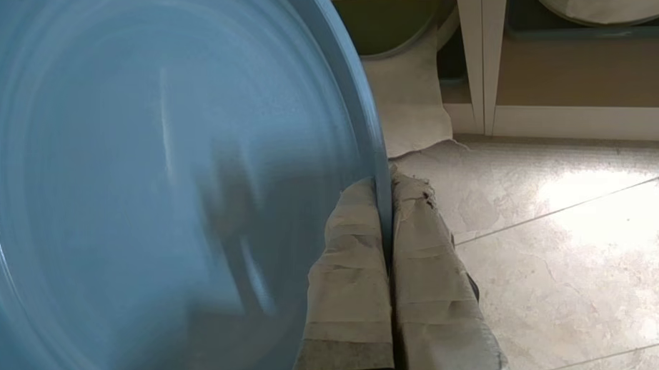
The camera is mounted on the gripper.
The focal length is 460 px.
The tiled floor at 602,256 and the plate at 137,199: which one is nearer to the camera? Reply in plain English.
Of the tiled floor at 602,256 and the plate at 137,199, the lower depth value goes to the plate.

Depth to the spot at 650,36, please. Reply in plain English.
The camera sees the spot at 650,36 at a depth of 572mm.

Find the distance between the spot at 45,186 and the camera. Reply in plain English.
The spot at 45,186 sits 181mm from the camera.

Could you estimate how far the spot at 31,123 is from the camera? Reply in plain English.
The camera sees the spot at 31,123 at a depth of 176mm.

How far off is the spot at 523,132 from whoever took this picture? Reply in plain English.
The spot at 523,132 appears at a camera distance of 895mm.

In terms of depth, which comes first from the camera: the spot at 168,299 or the spot at 592,18? Reply in plain English.
Comparing the spot at 168,299 and the spot at 592,18, the smaller distance from the camera belongs to the spot at 168,299.

